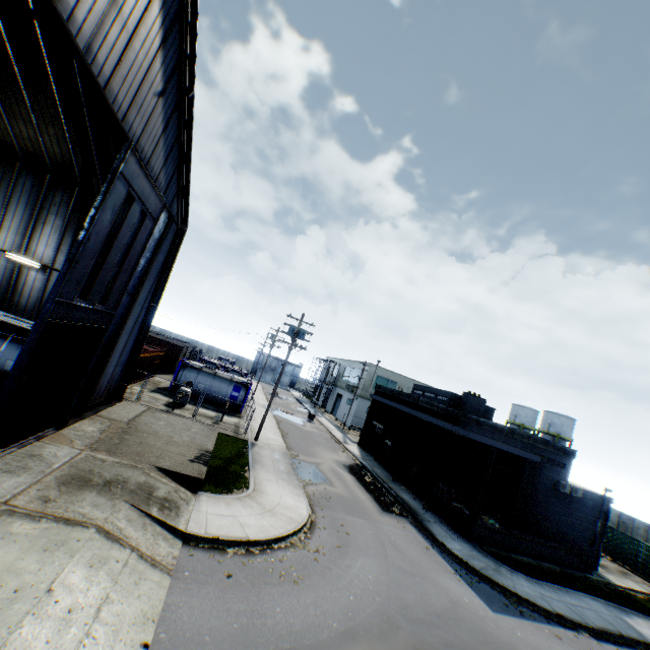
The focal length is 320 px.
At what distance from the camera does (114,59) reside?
8.53 m

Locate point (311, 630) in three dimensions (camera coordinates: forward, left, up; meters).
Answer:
(8.54, 0.36, -8.02)

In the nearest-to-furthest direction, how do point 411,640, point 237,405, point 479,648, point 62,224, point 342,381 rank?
point 411,640 < point 479,648 < point 62,224 < point 237,405 < point 342,381

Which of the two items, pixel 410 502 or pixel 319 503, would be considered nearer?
pixel 319 503

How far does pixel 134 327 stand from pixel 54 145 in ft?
31.6

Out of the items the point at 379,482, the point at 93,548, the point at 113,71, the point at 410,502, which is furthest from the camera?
the point at 379,482

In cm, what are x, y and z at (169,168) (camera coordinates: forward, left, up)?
(1427, 685, 689)

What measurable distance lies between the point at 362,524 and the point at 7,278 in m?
22.9

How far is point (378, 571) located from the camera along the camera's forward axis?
12539 mm

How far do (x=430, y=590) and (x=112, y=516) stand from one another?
11632 millimetres

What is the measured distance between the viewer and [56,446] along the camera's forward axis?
11.7 metres

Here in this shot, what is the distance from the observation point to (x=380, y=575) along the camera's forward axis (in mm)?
12312

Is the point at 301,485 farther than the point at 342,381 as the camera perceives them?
No

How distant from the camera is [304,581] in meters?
10.4

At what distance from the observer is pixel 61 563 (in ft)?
22.8

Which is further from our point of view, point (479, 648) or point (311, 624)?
point (479, 648)

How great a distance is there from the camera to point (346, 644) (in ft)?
27.9

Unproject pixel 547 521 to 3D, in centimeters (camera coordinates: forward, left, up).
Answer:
(2155, -1478, -1303)

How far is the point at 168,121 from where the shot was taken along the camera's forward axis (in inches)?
495

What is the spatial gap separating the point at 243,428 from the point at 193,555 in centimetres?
1636

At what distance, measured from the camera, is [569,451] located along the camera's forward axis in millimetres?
22219

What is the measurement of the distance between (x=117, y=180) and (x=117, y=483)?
9.90 metres

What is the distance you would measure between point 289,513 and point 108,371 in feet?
37.4
